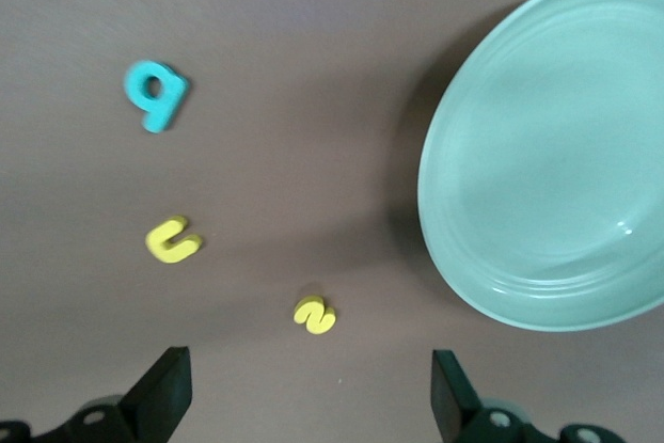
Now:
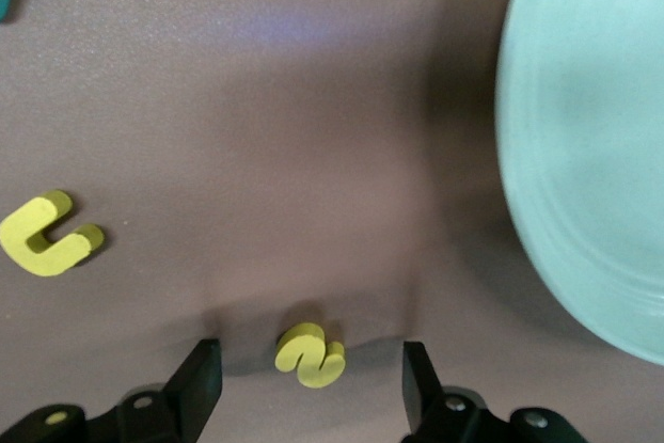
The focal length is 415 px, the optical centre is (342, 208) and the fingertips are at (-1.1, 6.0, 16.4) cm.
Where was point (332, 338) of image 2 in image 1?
[328, 304]
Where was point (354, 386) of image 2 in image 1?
[339, 334]
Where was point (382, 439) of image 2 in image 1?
[355, 369]
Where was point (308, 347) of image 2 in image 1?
[314, 309]
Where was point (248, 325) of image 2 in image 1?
[279, 294]
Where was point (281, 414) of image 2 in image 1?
[295, 351]
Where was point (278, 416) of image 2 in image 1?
[294, 352]
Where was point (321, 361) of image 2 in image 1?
[321, 317]
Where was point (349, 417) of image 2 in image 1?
[335, 353]
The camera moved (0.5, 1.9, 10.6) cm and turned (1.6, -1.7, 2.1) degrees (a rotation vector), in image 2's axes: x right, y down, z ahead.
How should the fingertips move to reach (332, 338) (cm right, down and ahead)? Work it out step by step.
In image 1: (328, 304)
Lens distortion: small
Corrected for the turn = (328, 304) rotated by (-1.6, 1.7, -2.1) degrees = (344, 316)
Shift in y = 316 - 338 = -22 px
Pixels from centre = 316 - 208 = 108 px
Depth = (focal length * move down - pixels from centre * move ahead) / shift = (415 * 1.9 - 108 * 10.6) / (-22) = (788.5 - 1144.8) / (-22) = -356.3 / (-22) = 16.2 cm
Right of the camera = (x - centre x) * depth / focal length = (332 - 342) * 16.2 / 415 = -0.4 cm
Down from the camera = (y - centre y) * depth / focal length = (338 - 208) * 16.2 / 415 = 5.1 cm
Offset = (right, down, depth) - fingertips = (-0.4, 5.1, 16.2) - (-1.1, 6.0, 16.4) = (0.7, -0.9, -0.2) cm
Between the fingers? yes
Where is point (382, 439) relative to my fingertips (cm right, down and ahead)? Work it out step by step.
In image 1: (355, 369)
Lens distortion: small
Corrected for the turn = (355, 369) rotated by (-1.6, 1.7, -2.1) degrees = (374, 382)
Shift in y = 382 - 439 = -57 px
Pixels from centre = 382 - 208 = 174 px
Depth = (focal length * move down - pixels from centre * move ahead) / shift = (415 * 1.9 - 174 * 10.6) / (-57) = (788.5 - 1844.4) / (-57) = -1055.9 / (-57) = 18.5 cm
Right of the camera = (x - centre x) * depth / focal length = (382 - 342) * 18.5 / 415 = 1.8 cm
Down from the camera = (y - centre y) * depth / focal length = (439 - 208) * 18.5 / 415 = 10.3 cm
Offset = (right, down, depth) - fingertips = (1.8, 10.3, 18.5) - (-1.1, 6.0, 16.4) = (2.9, 4.3, 2.1) cm
Between the fingers? no
